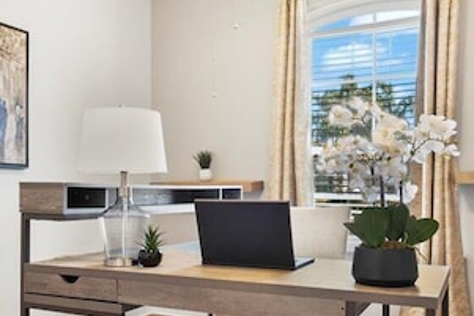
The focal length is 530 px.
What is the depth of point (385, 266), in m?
1.530
